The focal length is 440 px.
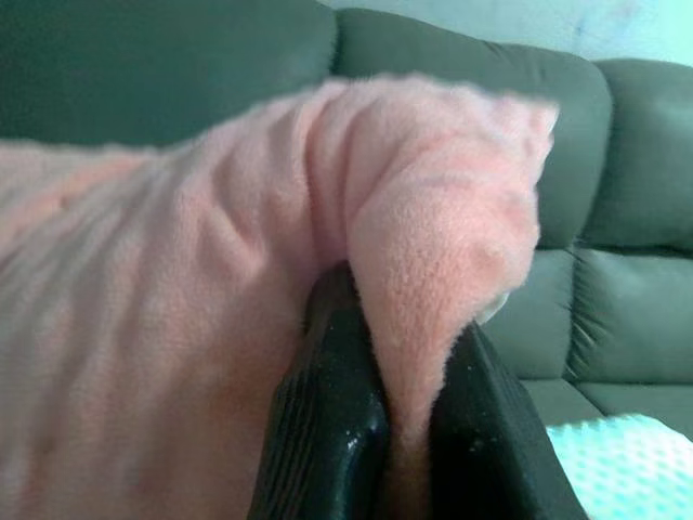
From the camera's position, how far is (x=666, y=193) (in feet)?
2.795

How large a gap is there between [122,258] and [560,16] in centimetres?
108.5

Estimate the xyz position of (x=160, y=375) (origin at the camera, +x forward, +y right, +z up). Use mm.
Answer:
(85, -36, -23)

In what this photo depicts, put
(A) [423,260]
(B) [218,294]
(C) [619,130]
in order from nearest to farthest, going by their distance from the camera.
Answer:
(A) [423,260], (B) [218,294], (C) [619,130]

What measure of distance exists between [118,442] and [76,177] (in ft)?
0.397

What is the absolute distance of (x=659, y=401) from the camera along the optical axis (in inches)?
33.33

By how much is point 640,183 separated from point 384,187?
959 millimetres

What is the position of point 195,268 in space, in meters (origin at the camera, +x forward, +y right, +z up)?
(0.097, -0.033, -0.002)

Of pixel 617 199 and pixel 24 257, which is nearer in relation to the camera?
pixel 24 257

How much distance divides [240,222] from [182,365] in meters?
0.035

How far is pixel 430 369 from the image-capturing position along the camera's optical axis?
0.058 meters

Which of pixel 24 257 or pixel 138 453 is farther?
pixel 24 257

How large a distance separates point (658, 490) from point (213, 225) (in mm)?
623

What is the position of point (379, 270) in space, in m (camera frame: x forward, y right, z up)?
(0.066, 0.005, -0.002)

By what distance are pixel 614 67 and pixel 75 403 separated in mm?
1068

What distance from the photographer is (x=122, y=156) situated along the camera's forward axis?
0.169m

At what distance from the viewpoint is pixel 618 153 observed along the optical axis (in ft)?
2.715

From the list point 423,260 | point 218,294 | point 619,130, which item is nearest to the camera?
point 423,260

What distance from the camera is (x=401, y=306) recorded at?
0.202 ft

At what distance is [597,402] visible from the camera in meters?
0.819

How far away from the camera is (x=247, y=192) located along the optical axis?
4.20 inches

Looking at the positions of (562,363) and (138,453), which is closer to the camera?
(138,453)

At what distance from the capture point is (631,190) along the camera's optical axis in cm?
84.4
